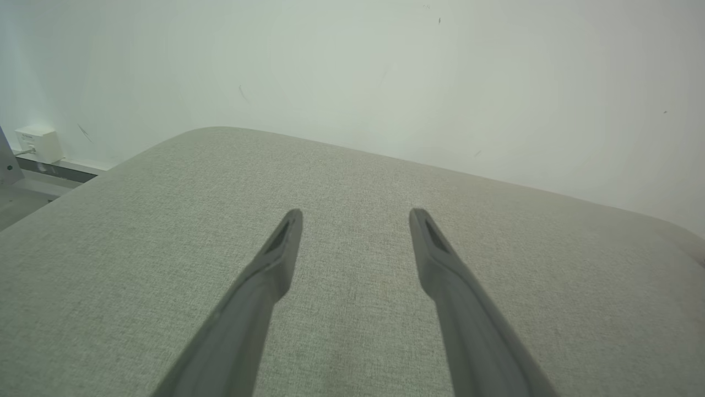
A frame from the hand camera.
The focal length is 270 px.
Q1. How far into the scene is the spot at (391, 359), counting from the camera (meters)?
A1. 0.188 m

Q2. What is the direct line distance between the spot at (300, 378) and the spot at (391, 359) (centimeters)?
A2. 6.4 cm

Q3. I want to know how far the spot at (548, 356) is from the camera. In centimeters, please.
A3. 20.8 cm

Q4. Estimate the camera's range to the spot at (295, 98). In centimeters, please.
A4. 62.1 cm

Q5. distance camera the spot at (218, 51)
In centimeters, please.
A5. 57.7 cm

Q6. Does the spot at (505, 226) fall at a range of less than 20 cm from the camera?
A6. No

